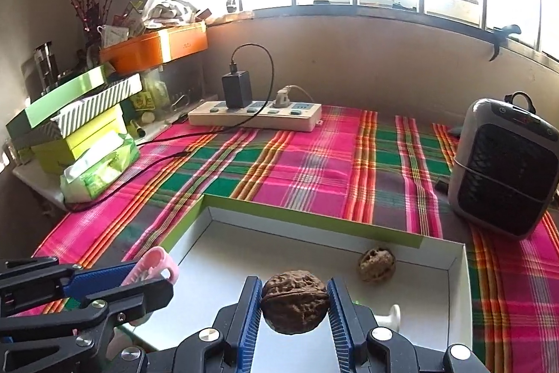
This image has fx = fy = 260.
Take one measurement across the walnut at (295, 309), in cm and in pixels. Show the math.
Real size ≈ 2.7 cm
Edge pixels: (289, 271), (300, 333)
Size in pixels = √((300 − 289)² + (333 − 271)²) = 63 px
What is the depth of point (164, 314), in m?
0.185
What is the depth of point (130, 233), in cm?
25.9
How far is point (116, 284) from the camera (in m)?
0.128
